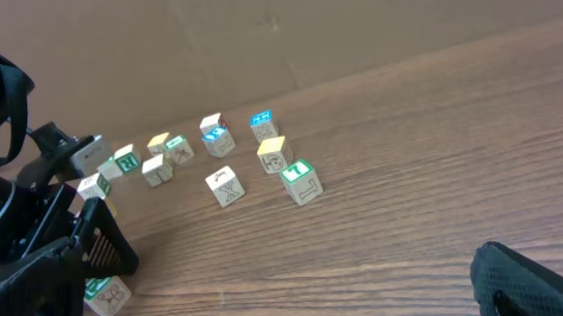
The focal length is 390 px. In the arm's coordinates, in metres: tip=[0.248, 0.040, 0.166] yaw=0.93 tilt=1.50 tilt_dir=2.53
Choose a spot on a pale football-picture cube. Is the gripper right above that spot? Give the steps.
Pale football-picture cube: pixel (223, 181)
Where the gripper would land: below the image
Error right in the image ≈ -0.139 m
Error up in the image ≈ 0.279 m
Image right, in the arm's axes = (cos(yaw), sin(yaw)) = (cos(0.93), sin(0.93)) = (0.598, 0.802)
Image up, in the arm's axes = (-sin(yaw), cos(yaw)) = (-0.802, 0.598)
Move = error right × image right + error up × image up = -0.139 × (0.598, 0.802) + 0.279 × (-0.802, 0.598) = (-0.307, 0.055) m
Target = tip + move = (0.248, 0.040) + (-0.307, 0.055) = (-0.059, 0.095) m
Length of the move = √((-0.307)² + 0.055²) = 0.312 m
Lined up (within 0.02 m)? 0.312 ≥ 0.02, so no
